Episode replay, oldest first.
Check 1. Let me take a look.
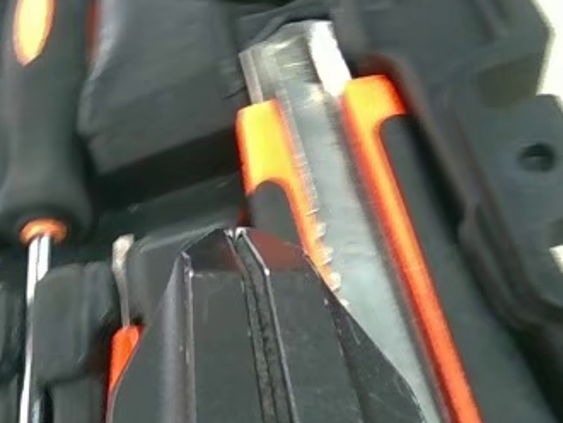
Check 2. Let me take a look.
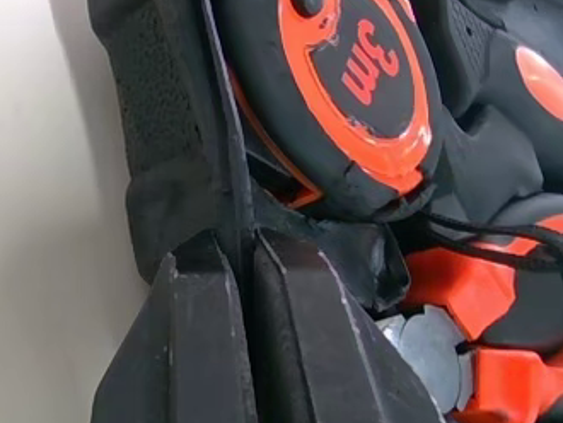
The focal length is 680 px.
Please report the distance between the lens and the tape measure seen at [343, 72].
The tape measure seen at [343, 72] sits about 121 millimetres away.
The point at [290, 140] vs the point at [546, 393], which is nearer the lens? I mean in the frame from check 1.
The point at [546, 393] is the nearer one.
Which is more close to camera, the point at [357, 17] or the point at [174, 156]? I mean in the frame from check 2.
the point at [174, 156]
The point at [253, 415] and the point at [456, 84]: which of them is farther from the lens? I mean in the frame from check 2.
That's the point at [456, 84].
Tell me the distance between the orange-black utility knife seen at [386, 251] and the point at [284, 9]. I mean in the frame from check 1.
Just about 60 millimetres.
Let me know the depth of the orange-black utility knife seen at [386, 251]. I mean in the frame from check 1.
I'd estimate 106 millimetres.
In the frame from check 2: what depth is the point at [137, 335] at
Roughly 72 millimetres from the viewpoint.
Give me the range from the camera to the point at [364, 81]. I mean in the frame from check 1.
Close to 121 millimetres.
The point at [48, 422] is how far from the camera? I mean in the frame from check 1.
Approximately 115 millimetres.
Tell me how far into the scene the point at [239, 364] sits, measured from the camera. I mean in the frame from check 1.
Estimated at 64 millimetres.
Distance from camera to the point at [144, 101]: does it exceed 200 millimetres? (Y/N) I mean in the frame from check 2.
N
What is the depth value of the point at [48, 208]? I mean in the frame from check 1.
134 millimetres, roughly.
